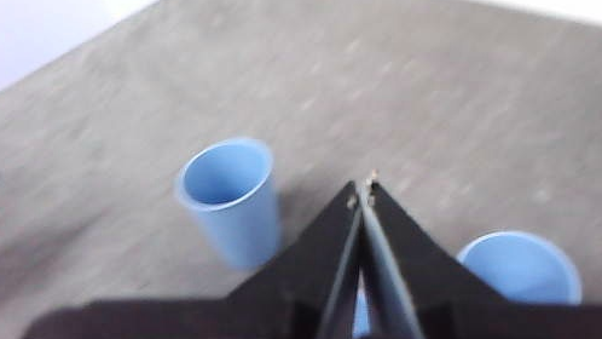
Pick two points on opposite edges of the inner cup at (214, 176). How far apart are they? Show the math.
True size ≈ 7.9 cm
Edges: (183, 186), (269, 160)
Size in pixels = √((269 - 183)² + (186 - 160)²) = 90 px
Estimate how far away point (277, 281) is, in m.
0.084
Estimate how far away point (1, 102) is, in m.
0.811
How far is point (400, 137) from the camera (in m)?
0.652
